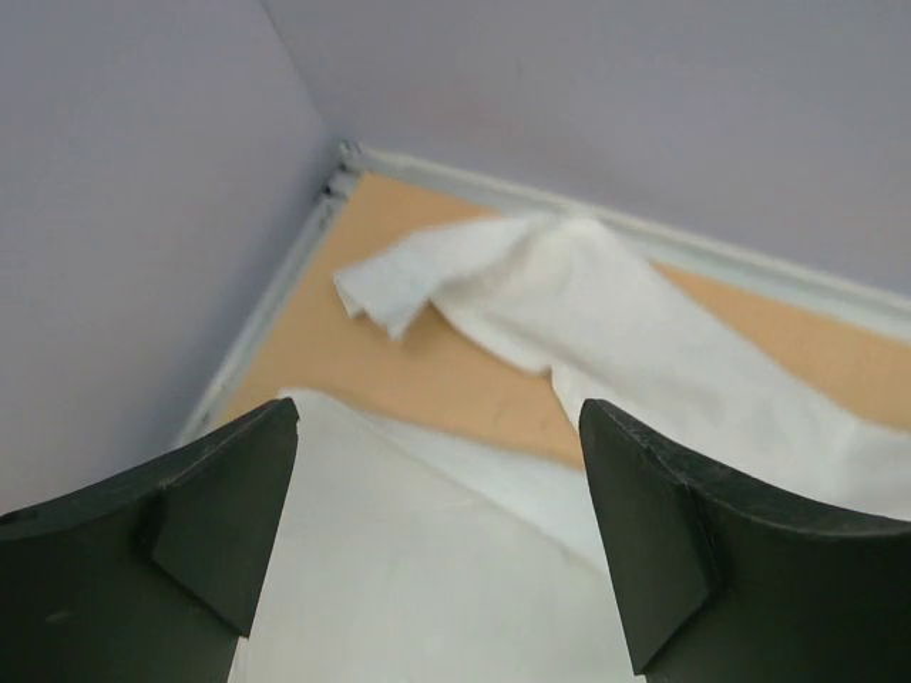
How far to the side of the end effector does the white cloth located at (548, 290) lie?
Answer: 7.6 cm right
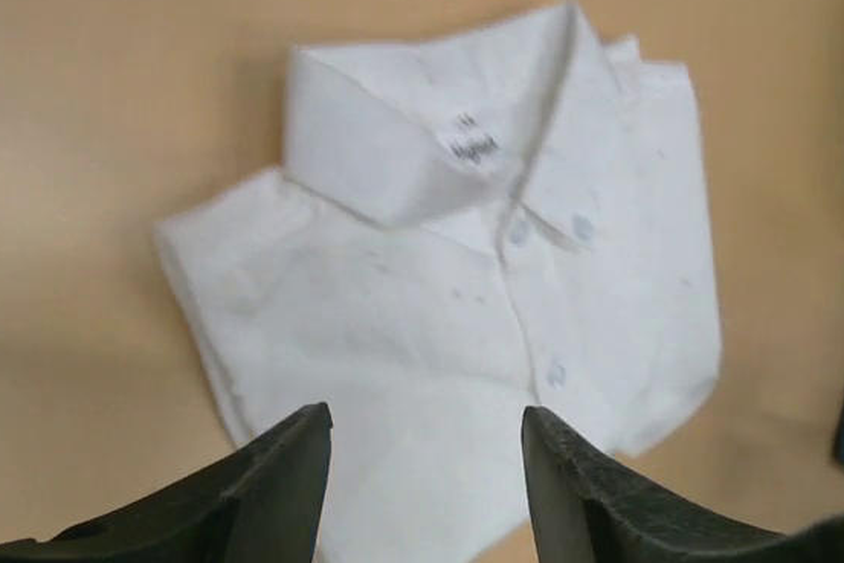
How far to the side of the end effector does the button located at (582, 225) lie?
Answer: 7.1 cm right
